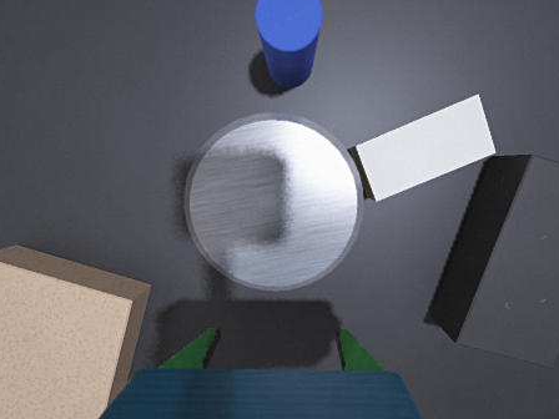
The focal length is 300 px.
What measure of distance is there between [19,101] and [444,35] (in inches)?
9.07

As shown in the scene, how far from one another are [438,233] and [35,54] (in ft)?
0.793

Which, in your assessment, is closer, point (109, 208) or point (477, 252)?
point (477, 252)

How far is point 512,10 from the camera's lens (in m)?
0.155

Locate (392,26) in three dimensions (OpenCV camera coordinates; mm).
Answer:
(59, -95, 159)

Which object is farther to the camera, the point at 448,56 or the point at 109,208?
the point at 109,208

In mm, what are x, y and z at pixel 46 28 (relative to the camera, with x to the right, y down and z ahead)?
(-121, -94, 168)

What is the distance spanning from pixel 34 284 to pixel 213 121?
127 mm

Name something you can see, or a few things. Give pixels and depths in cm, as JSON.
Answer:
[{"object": "block", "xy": [423, 149], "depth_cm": 14.8}, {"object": "cylinder", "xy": [288, 30], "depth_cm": 11.2}, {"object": "can", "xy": [273, 201], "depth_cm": 14.0}, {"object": "box", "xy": [48, 351], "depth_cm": 16.8}]

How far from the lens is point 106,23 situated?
16.6cm

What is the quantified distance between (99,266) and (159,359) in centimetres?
6.9

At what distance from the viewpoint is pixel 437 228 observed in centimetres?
17.3

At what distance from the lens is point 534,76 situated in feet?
0.521

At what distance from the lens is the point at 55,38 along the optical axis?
0.552 ft

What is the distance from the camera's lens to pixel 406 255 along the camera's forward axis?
0.176 meters

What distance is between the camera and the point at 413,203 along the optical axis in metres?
0.171

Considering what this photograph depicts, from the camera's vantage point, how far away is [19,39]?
169 mm
